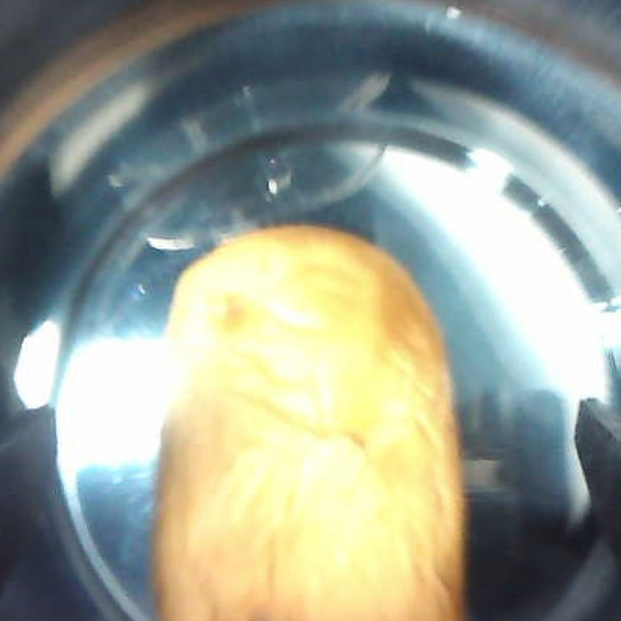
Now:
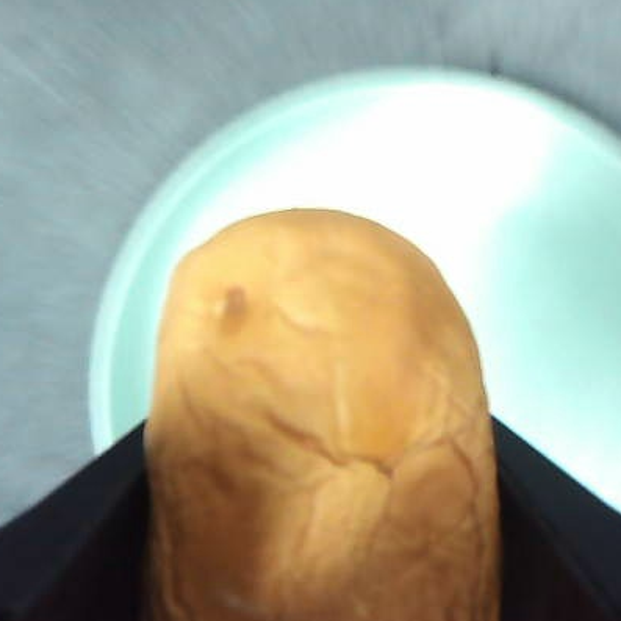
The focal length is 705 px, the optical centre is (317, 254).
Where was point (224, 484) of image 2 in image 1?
moved
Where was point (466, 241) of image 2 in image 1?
out of view
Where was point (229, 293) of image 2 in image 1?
moved
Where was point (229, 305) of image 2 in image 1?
moved
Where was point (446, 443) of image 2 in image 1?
moved
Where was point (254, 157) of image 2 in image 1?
out of view
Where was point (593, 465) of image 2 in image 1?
out of view
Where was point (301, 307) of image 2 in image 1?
moved
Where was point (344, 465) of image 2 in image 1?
moved
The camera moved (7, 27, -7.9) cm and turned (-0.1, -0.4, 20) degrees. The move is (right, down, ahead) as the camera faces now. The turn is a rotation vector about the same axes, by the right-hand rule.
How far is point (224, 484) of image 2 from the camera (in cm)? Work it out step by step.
Match in image 1: it moved, so can't triangulate
Estimated depth ≈ 8.2 cm
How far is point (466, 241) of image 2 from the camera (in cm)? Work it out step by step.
Match in image 1: out of view, so can't triangulate
Estimated depth ≈ 24.0 cm
